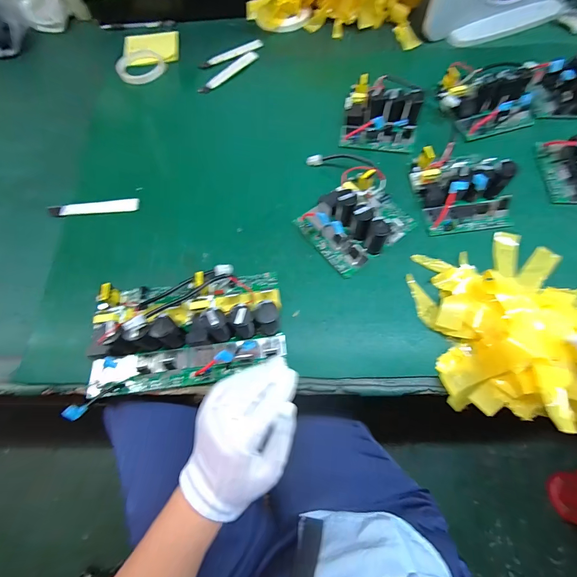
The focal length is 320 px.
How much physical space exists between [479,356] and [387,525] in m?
0.231

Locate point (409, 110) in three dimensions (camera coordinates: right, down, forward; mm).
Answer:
(195, -288, 510)

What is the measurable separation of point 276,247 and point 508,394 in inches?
13.41

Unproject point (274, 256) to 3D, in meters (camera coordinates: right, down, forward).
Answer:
(-0.020, -0.047, 0.467)

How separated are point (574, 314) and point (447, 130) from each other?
14.25 inches

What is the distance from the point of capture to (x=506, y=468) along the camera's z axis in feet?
3.180

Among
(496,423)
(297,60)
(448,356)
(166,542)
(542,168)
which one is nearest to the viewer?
(166,542)

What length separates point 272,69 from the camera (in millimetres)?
626

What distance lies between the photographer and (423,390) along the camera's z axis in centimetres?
38.4

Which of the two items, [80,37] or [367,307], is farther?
[80,37]

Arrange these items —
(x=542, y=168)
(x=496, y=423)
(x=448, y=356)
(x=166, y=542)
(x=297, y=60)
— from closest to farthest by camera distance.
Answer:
(x=166, y=542) < (x=448, y=356) < (x=542, y=168) < (x=297, y=60) < (x=496, y=423)

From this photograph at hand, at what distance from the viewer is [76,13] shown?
69.3 cm

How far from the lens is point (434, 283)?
17.07 inches

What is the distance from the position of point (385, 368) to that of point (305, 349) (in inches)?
3.94

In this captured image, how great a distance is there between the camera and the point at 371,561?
1.115 ft

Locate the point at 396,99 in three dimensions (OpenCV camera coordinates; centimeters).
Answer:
(17.2, -30.1, 50.3)

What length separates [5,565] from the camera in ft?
3.086

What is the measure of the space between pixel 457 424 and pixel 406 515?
27.87 inches

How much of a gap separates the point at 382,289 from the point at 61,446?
129.8cm

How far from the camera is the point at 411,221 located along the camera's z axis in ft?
1.540

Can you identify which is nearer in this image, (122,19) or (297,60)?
(297,60)

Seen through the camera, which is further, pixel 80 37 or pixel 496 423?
pixel 496 423

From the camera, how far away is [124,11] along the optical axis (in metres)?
0.717
